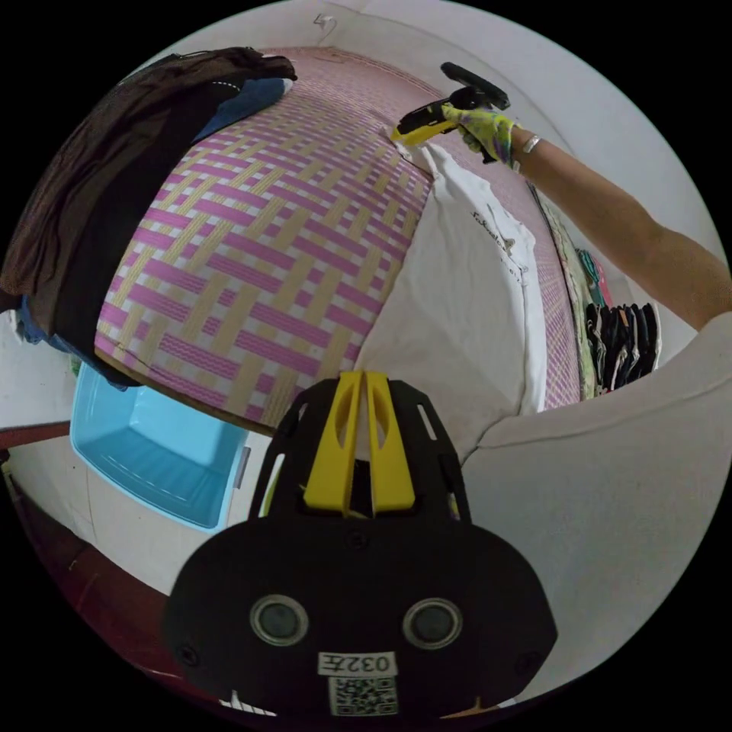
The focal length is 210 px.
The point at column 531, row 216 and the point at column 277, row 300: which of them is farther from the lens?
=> The point at column 531, row 216
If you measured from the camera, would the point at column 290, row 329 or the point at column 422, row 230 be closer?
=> The point at column 290, row 329
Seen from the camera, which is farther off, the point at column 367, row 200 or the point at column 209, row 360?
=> The point at column 367, row 200
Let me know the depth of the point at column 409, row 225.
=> 0.318 metres
